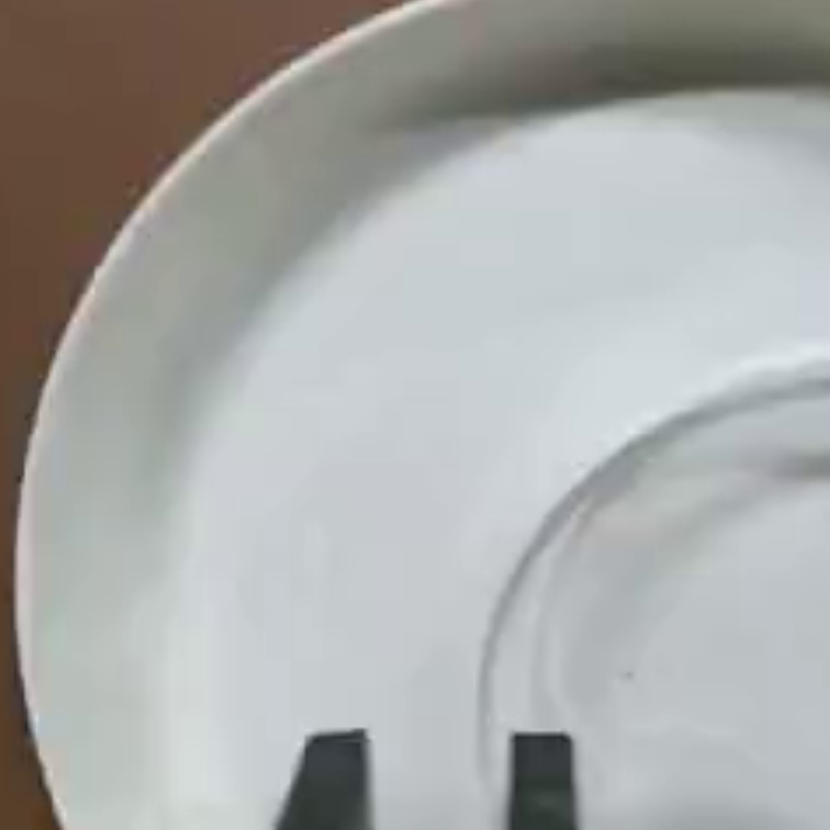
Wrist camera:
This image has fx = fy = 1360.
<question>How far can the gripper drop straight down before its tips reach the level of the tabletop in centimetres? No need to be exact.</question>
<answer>The drop is 4 cm.</answer>
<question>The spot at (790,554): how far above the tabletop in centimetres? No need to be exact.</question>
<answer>Its height is 0 cm.</answer>
